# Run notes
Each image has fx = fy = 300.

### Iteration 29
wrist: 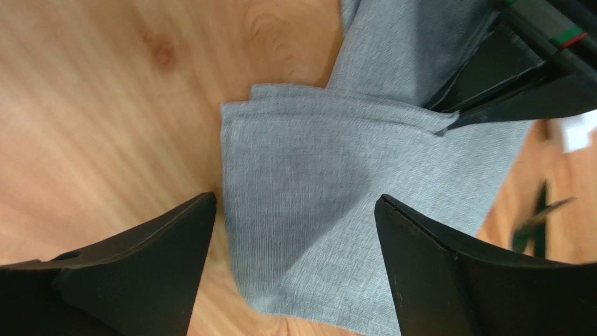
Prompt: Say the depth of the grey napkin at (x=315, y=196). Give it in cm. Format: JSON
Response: {"result_cm": 16.9}

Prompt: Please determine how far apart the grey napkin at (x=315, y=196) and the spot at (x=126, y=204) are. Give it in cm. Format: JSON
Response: {"result_cm": 9.5}

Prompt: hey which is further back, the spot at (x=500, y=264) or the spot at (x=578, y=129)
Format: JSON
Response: {"result": "spot at (x=578, y=129)"}


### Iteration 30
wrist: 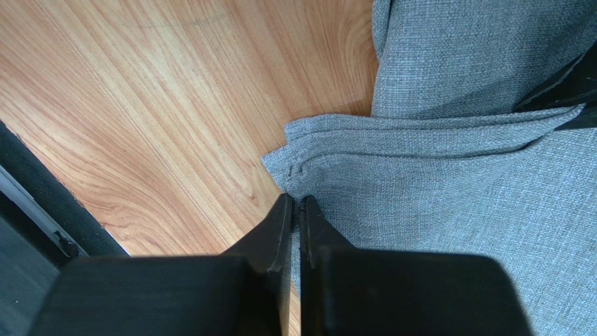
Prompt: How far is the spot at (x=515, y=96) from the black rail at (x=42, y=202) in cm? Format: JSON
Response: {"result_cm": 24.0}

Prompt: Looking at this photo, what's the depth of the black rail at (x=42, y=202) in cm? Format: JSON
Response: {"result_cm": 16.1}

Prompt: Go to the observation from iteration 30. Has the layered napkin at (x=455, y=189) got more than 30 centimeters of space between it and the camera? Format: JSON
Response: {"result": false}

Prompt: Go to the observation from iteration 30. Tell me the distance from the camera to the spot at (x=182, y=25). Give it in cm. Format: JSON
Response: {"result_cm": 12.4}

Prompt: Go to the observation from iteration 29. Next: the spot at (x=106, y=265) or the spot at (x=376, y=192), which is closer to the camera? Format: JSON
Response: {"result": "spot at (x=106, y=265)"}

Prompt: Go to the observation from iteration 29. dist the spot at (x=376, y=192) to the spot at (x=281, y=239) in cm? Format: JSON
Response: {"result_cm": 6.2}

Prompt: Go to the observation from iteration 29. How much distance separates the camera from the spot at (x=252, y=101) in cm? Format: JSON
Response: {"result_cm": 15.0}

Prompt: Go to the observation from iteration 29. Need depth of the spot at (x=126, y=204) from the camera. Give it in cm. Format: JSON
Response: {"result_cm": 14.0}

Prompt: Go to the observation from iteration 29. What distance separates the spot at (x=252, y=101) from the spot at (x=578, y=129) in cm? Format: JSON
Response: {"result_cm": 23.7}

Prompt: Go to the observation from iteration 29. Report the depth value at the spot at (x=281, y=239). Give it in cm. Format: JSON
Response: {"result_cm": 16.8}

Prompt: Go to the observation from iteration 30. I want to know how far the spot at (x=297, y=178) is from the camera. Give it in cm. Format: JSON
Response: {"result_cm": 14.4}

